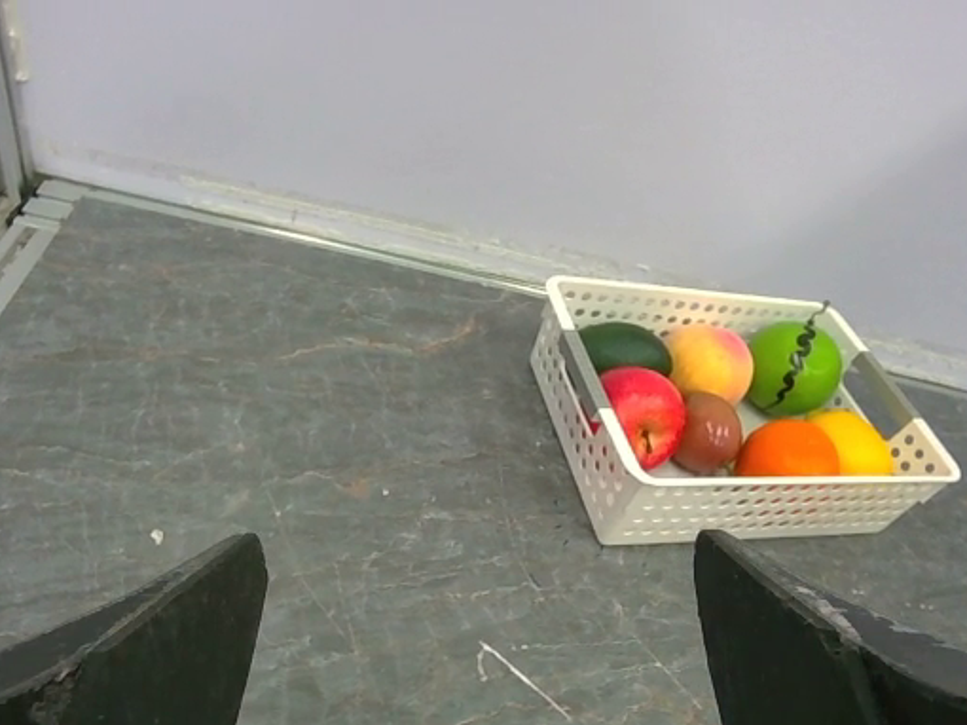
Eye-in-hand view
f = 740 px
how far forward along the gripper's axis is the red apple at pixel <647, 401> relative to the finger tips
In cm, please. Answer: Close to 28.2 cm.
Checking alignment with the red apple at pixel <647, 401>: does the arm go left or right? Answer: That's right.
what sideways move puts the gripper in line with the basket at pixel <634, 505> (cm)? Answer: 9.8 cm to the right, more or less.
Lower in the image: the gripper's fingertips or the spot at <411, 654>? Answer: In the image, the spot at <411, 654> appears lower than the gripper's fingertips.
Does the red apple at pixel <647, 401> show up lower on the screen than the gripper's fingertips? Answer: No.
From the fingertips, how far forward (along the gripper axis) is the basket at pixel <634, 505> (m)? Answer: 0.196 m more.
